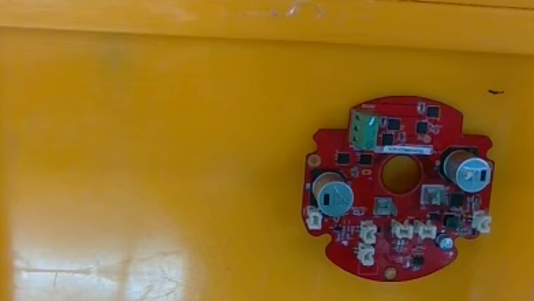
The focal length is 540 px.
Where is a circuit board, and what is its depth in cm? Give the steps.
Pixel: (399, 188)
Endpoints: (304, 184), (490, 193)
Size in the image = sqrt((490 - 304)**2 + (193 - 184)**2) = 186 px
True size ~ 9.0 cm
Depth = focal length * true size / size in the image = 540 * 9.0 / 186 = 26.1 cm
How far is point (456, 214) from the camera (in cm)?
25.6
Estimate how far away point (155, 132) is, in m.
0.25
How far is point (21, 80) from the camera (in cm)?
23.7
